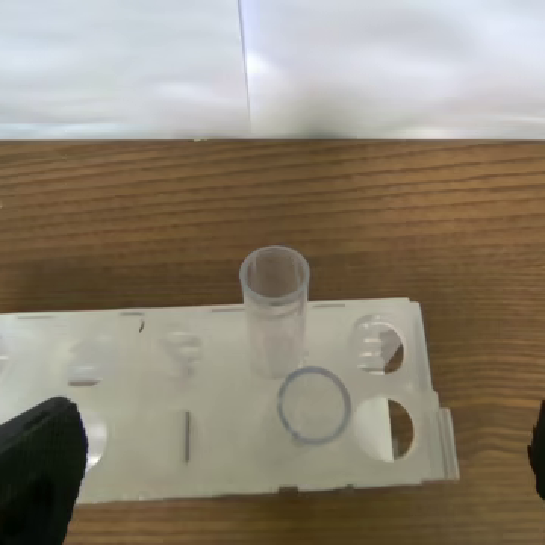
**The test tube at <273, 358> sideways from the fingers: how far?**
11 millimeters to the left

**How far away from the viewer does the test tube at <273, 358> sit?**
approx. 151 millimeters

